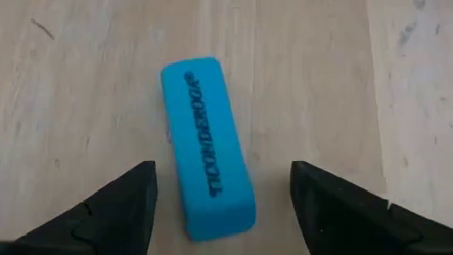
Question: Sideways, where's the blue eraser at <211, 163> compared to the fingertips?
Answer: left by 0.4 cm

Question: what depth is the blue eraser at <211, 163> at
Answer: about 10.3 cm

